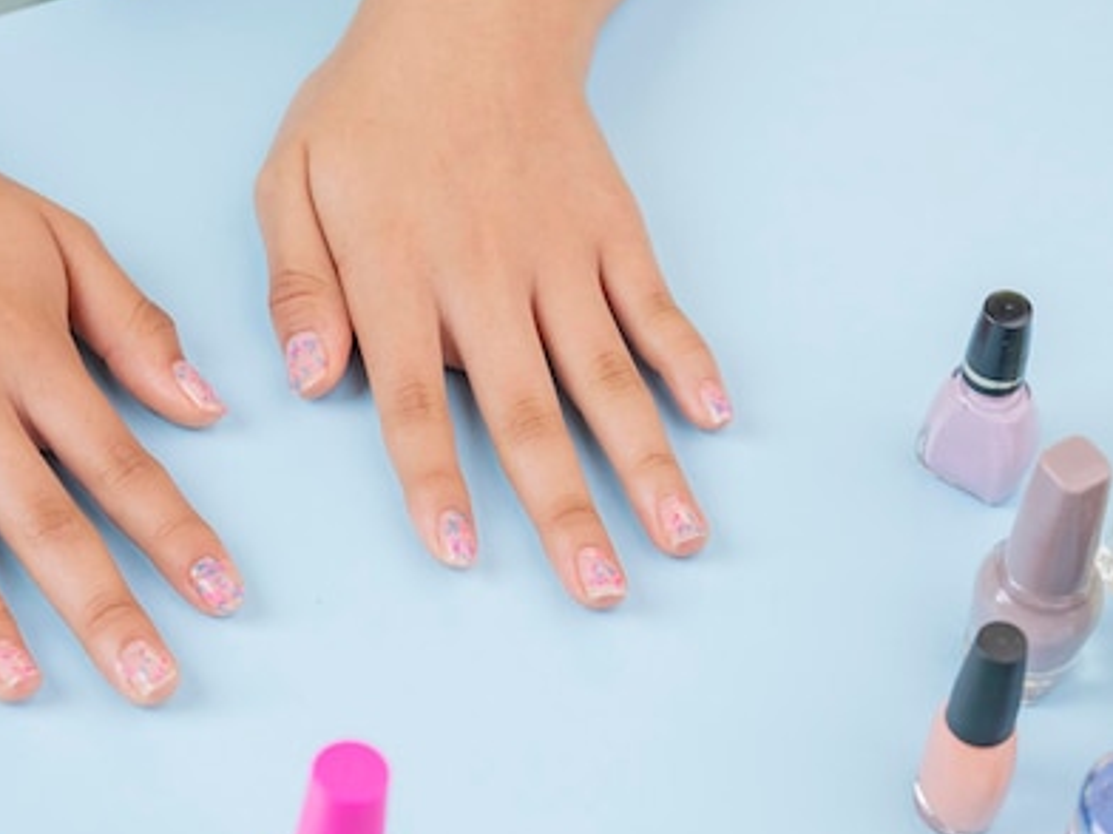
(1) Quick check: width of the light pink nail polish bottle at (1049, 563)?
Solution: 2.7 cm
